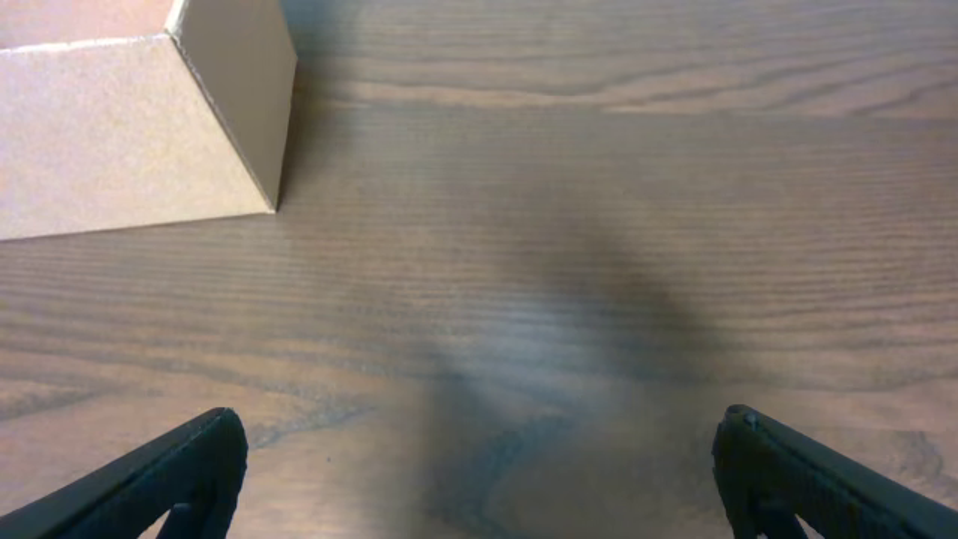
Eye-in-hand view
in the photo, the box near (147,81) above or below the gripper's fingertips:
Above
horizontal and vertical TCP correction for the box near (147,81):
Left by 12 cm / up by 6 cm
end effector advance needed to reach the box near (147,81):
12 cm
